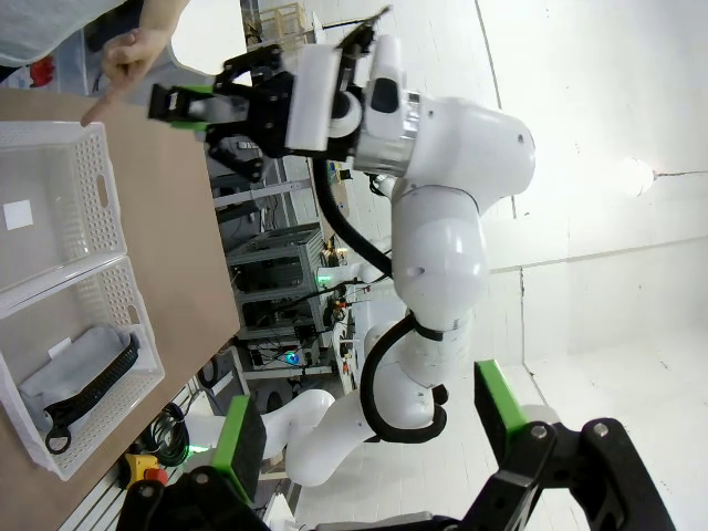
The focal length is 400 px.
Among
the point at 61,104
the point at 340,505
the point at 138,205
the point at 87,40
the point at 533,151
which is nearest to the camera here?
the point at 533,151

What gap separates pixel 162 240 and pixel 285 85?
0.559m

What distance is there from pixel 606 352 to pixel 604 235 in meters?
1.436

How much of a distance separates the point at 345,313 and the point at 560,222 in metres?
2.744

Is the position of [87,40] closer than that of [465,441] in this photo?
Yes

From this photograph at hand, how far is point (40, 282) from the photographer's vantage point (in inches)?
15.98

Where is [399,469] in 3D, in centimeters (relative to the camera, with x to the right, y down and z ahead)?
(40.1, 175.7, 326.4)

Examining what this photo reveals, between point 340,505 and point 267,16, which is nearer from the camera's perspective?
point 340,505

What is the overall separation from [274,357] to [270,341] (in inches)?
5.49

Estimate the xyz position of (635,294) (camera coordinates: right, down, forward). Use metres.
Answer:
(3.404, 0.279, 4.037)

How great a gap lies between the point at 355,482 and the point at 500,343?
236.8cm

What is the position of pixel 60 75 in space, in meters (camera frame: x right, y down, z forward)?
(-1.306, -0.869, 1.277)

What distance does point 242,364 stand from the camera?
296.6 cm

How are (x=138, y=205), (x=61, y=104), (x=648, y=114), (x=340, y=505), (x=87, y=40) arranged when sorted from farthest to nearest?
(x=648, y=114) → (x=340, y=505) → (x=87, y=40) → (x=138, y=205) → (x=61, y=104)

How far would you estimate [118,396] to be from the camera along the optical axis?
53.3cm

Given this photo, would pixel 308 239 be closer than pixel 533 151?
No

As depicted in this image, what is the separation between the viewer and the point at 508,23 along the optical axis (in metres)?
3.537

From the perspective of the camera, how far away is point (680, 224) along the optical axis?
3705 mm

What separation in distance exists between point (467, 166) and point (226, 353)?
104.67 inches

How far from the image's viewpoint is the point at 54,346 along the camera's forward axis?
450mm

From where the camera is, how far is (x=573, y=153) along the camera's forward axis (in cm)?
379.0

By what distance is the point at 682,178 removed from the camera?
3562mm

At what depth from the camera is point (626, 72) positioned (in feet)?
11.161
